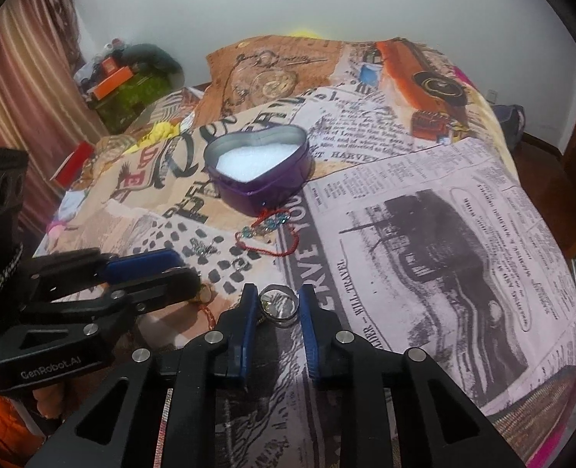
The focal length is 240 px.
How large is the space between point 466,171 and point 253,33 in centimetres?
147.5

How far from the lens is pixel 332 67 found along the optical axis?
1.458 feet

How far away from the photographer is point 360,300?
12.7cm

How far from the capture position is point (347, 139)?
0.800ft

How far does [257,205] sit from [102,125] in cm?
194.0

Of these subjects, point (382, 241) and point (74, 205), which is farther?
point (74, 205)

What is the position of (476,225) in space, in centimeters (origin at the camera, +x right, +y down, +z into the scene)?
(14.8, -0.6, 14.3)

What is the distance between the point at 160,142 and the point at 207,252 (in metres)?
0.267

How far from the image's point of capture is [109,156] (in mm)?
724

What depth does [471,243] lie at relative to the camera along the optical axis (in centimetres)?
13.5

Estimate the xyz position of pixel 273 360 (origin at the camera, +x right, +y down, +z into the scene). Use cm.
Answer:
(-0.6, 6.2, 10.6)

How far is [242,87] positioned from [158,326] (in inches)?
22.89

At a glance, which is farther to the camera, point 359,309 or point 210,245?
point 210,245

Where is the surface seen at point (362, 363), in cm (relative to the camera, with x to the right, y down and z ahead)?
(2.4, 4.1, 6.4)

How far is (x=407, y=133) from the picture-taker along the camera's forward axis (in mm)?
235

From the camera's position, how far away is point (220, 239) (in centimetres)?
18.0

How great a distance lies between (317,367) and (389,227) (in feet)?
0.406

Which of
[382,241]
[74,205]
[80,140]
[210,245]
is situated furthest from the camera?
[80,140]

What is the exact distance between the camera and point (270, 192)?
0.185 metres

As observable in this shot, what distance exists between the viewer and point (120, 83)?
3.254ft

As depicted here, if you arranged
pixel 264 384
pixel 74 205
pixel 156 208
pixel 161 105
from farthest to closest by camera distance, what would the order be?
pixel 161 105 → pixel 74 205 → pixel 156 208 → pixel 264 384

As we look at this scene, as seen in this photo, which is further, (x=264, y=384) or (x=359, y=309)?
(x=359, y=309)

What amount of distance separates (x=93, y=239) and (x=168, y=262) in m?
0.164
